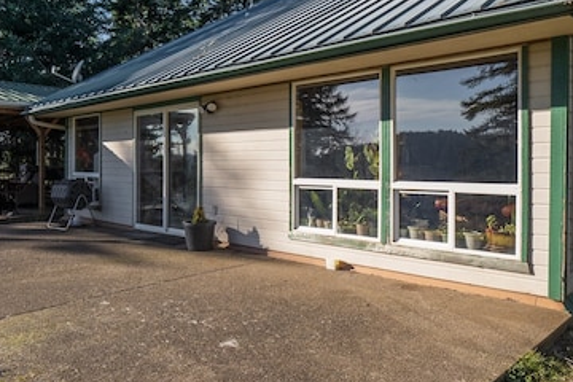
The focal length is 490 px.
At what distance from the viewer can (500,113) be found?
449cm

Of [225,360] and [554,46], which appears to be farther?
[554,46]

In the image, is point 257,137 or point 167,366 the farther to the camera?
point 257,137

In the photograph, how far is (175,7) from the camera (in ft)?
66.6

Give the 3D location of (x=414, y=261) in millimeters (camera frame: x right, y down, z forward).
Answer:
(1224, 685, 5024)

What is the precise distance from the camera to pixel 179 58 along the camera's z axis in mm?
8178

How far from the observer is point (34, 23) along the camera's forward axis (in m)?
16.4

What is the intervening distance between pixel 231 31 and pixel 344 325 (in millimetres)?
6501

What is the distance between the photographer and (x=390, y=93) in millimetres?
5068

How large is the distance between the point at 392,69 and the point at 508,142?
1.31 meters

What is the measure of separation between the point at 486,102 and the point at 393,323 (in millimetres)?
2153

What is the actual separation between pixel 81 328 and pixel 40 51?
54.1ft

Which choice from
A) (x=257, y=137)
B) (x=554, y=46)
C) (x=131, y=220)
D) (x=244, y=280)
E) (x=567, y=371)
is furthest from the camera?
(x=131, y=220)

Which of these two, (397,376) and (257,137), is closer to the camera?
(397,376)

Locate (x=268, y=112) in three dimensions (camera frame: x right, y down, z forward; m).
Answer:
(-0.26, -1.01, 6.24)

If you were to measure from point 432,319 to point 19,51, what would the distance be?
16467 millimetres

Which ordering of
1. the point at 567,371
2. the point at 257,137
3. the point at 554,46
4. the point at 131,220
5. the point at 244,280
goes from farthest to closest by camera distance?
the point at 131,220, the point at 257,137, the point at 244,280, the point at 554,46, the point at 567,371

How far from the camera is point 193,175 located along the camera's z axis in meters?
7.31

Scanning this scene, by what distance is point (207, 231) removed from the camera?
21.8 feet

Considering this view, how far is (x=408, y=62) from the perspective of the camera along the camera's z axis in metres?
4.96

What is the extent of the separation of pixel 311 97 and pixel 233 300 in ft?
8.70

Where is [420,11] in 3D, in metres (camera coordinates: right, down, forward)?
(1.15, -1.56, 4.38)

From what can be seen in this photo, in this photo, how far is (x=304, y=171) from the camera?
233 inches
